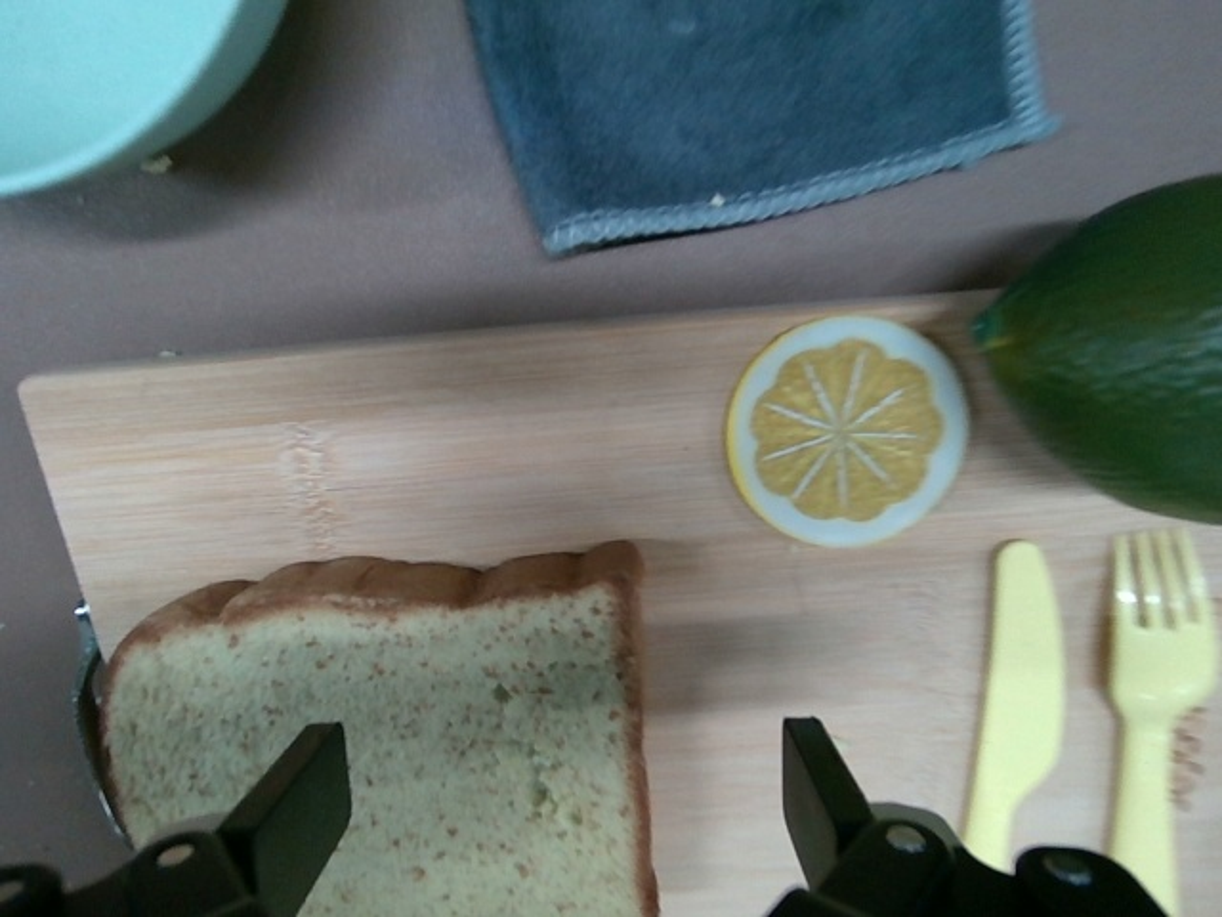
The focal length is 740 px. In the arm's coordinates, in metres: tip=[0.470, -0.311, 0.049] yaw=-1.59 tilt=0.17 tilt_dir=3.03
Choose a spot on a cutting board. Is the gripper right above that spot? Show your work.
Cutting board: pixel (485, 447)
Going straight down, the gripper lands at: (572, 676)
Offset right in the image ≈ -0.021 m
Offset up in the image ≈ 0.055 m
Image right, in the arm's axes = (cos(yaw), sin(yaw)) = (cos(-1.59), sin(-1.59)) = (-0.019, -1.000)
Image up, in the arm's axes = (-sin(yaw), cos(yaw)) = (1.000, -0.019)
Move = offset right × image right + offset up × image up = -0.021 × (-0.019, -1.000) + 0.055 × (1.000, -0.019) = (0.055, 0.020) m
New position = tip + move = (0.470, -0.311) + (0.055, 0.020) = (0.525, -0.291) m
Length of the move = √(0.055² + 0.020²) = 0.059 m
Lined up (within 0.02 m)? 0.059 ≥ 0.02, so no
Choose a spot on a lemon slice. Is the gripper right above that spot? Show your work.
Lemon slice: pixel (846, 425)
Going straight down, the gripper lands at: (572, 676)
Offset right in the image ≈ 0.068 m
Offset up in the image ≈ 0.061 m
Image right, in the arm's axes = (cos(yaw), sin(yaw)) = (cos(-1.59), sin(-1.59)) = (-0.019, -1.000)
Image up, in the arm's axes = (-sin(yaw), cos(yaw)) = (1.000, -0.019)
Move = offset right × image right + offset up × image up = 0.068 × (-0.019, -1.000) + 0.061 × (1.000, -0.019) = (0.060, -0.069) m
New position = tip + move = (0.470, -0.311) + (0.060, -0.069) = (0.530, -0.380) m
Length of the move = √(0.060² + (-0.069)²) = 0.091 m
Lined up (within 0.02 m)? 0.091 ≥ 0.02, so no
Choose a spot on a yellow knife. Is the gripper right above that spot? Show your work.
Yellow knife: pixel (1024, 688)
Going straight down, the gripper lands at: (572, 676)
Offset right in the image ≈ 0.123 m
Offset up in the image ≈ -0.015 m
Image right, in the arm's axes = (cos(yaw), sin(yaw)) = (cos(-1.59), sin(-1.59)) = (-0.019, -1.000)
Image up, in the arm's axes = (-sin(yaw), cos(yaw)) = (1.000, -0.019)
Move = offset right × image right + offset up × image up = 0.123 × (-0.019, -1.000) + (-0.015) × (1.000, -0.019) = (-0.017, -0.123) m
New position = tip + move = (0.470, -0.311) + (-0.017, -0.123) = (0.453, -0.434) m
Length of the move = √((-0.017)² + (-0.123)²) = 0.124 m
Lined up (within 0.02 m)? 0.124 ≥ 0.02, so no
